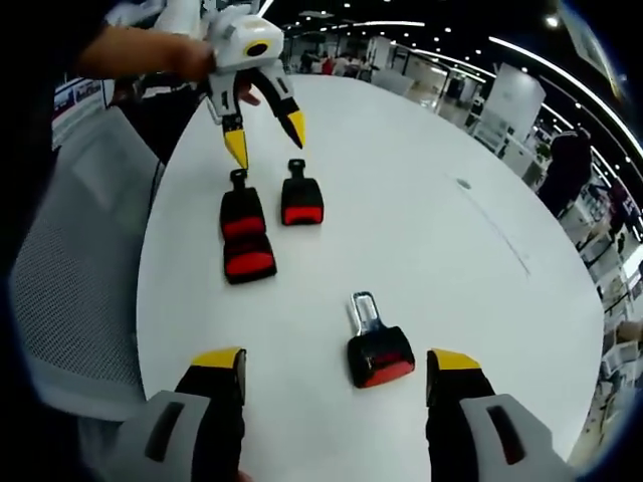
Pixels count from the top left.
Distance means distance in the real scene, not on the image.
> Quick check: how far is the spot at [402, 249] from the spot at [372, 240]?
Approx. 4.1 cm
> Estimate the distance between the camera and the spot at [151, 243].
Approx. 21.6 cm
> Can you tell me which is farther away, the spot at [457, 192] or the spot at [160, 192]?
The spot at [457, 192]
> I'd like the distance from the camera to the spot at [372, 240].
Approx. 26.2 cm
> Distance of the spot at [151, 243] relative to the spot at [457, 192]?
Approx. 54.7 cm
